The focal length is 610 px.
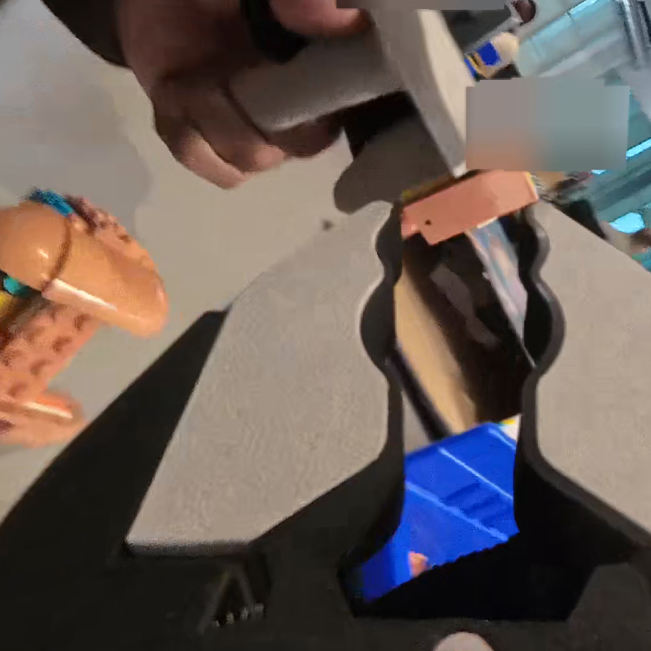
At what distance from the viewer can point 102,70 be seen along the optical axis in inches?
13.56

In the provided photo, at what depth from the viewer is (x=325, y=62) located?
168mm

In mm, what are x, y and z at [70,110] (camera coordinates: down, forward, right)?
(-104, 310, -115)

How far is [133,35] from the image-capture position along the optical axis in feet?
0.80

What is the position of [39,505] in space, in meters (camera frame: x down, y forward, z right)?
(0.018, 0.077, -0.029)

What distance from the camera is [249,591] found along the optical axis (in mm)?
71

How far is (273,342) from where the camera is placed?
93 millimetres

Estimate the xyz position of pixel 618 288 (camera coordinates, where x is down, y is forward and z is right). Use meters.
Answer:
(-0.006, 0.092, 0.049)

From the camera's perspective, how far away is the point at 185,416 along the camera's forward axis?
0.276 ft

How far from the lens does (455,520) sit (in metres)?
0.34

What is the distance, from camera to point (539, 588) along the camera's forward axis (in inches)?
5.25

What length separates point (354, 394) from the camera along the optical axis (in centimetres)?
8.3
